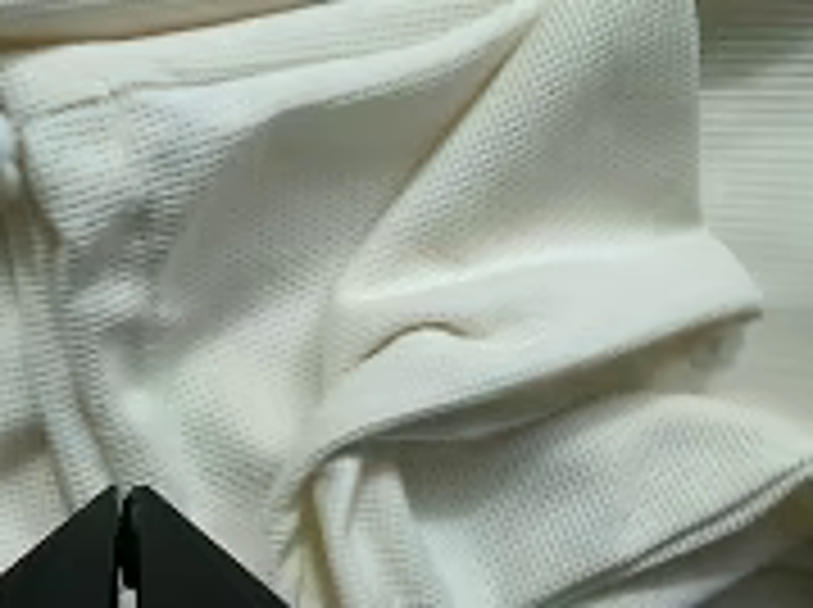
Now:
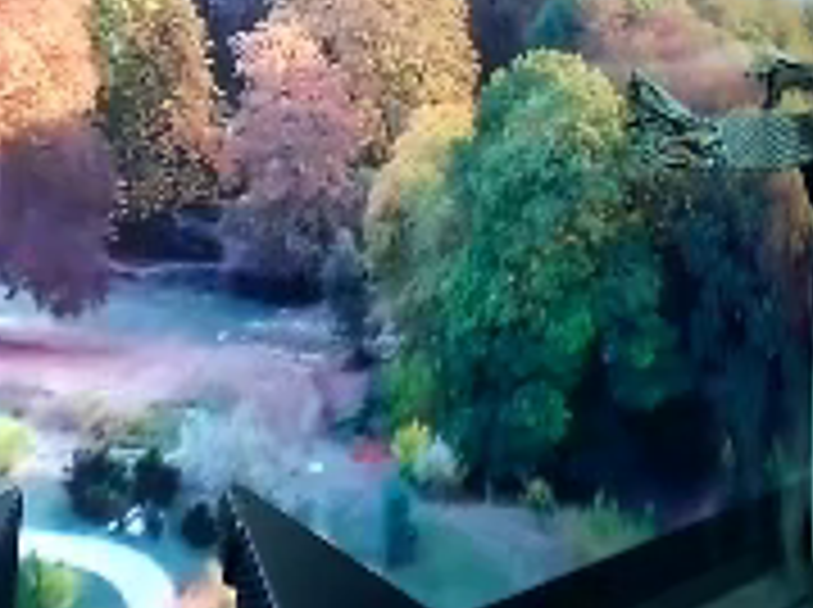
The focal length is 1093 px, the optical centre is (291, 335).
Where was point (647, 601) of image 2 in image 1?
out of view
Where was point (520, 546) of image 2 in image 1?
out of view
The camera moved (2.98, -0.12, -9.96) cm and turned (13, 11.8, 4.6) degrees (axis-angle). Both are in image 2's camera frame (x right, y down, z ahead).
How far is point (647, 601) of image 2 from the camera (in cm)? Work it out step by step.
Match in image 1: out of view, so can't triangulate
Depth by eye: about 50.0 cm
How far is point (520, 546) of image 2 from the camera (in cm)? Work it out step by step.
Match in image 1: out of view, so can't triangulate
Depth by eye: about 45.5 cm
